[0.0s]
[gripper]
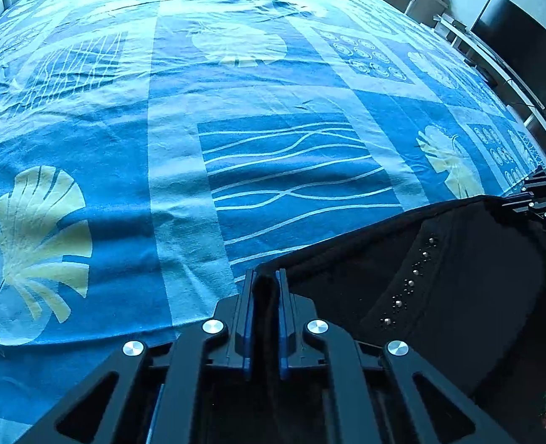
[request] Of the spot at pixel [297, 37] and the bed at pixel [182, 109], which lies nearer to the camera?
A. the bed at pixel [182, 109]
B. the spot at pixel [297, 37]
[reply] A.
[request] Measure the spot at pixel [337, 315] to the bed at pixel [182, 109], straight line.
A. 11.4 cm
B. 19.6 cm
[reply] B.
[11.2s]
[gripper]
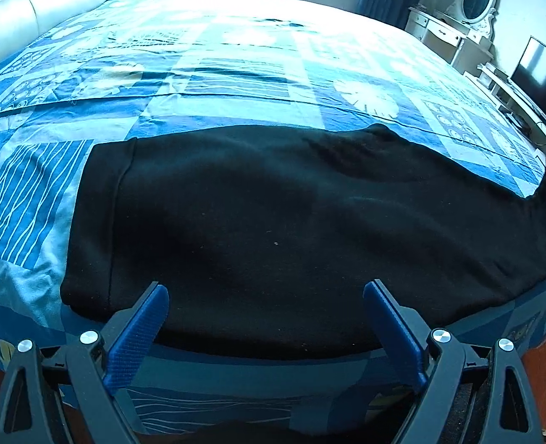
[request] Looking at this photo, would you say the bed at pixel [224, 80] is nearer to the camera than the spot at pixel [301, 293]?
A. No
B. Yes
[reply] A.
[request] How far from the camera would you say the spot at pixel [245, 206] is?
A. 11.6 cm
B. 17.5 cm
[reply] B.
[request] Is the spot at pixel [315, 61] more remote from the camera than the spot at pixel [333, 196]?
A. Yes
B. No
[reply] A.
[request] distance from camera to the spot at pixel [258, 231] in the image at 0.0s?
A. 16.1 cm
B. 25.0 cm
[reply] A.
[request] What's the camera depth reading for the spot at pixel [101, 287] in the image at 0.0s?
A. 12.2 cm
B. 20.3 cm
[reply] A.
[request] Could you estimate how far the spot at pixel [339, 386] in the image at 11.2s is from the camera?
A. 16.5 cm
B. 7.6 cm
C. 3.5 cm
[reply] A.
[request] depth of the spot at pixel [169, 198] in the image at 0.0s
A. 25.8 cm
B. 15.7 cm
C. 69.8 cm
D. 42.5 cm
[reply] B.
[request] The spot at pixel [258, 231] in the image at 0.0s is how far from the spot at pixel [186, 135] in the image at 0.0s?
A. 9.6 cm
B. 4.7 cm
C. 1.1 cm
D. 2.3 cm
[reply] A.
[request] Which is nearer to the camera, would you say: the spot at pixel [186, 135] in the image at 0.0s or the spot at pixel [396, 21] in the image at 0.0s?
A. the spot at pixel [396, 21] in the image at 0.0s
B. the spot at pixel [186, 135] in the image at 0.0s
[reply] B.
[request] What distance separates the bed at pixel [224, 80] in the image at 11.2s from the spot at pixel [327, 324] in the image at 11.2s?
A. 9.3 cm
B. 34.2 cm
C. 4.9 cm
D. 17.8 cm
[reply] B.
